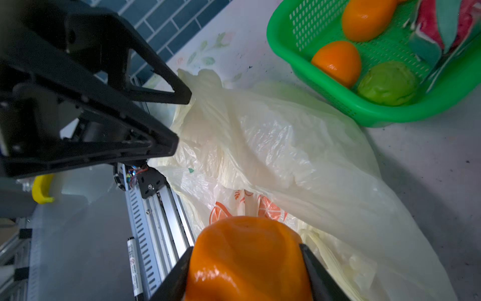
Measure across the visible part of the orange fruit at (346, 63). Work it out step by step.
Actual span ≈ 6.7 cm
Edge pixels: (322, 47), (360, 73)
Apparent span = √((360 − 322)² + (73 − 47)²) = 46 px
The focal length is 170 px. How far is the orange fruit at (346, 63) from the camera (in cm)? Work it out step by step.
Depth = focal length × actual span / apparent span = 170 × 6.7 / 46 = 24.8 cm
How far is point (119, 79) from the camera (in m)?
0.14
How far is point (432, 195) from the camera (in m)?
0.22
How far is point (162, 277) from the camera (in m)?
0.33
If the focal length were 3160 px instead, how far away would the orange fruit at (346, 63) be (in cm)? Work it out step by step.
Depth = focal length × actual span / apparent span = 3160 × 6.7 / 46 = 460.3 cm
